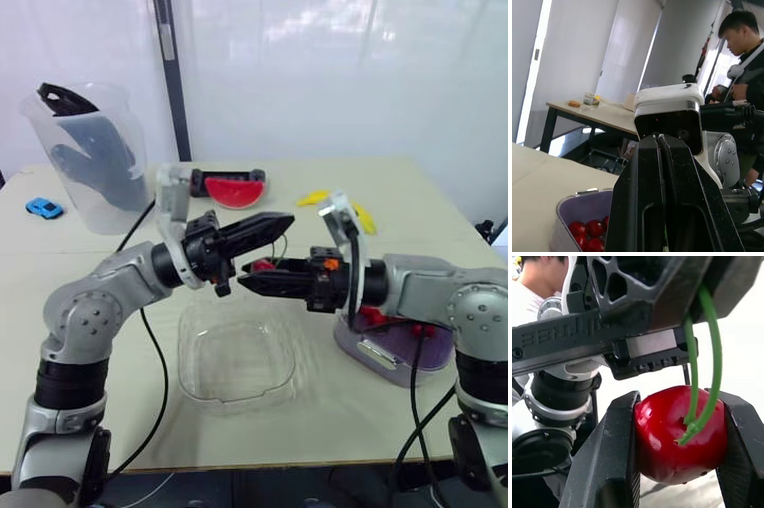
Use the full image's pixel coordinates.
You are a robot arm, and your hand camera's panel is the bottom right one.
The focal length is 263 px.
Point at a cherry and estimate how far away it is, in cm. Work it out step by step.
Pixel: (679, 433)
Opposite edges: (678, 385), (684, 482)
Apparent size = sqrt((684 - 678)^2 + (482 - 385)^2) = 97 px
Actual size: about 2.8 cm
Distance = focal length * actual size / apparent size = 263 * 2.8 / 97 = 7.6 cm
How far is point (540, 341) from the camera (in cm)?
10.0
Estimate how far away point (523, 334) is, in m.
0.100
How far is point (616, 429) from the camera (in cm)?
6.8
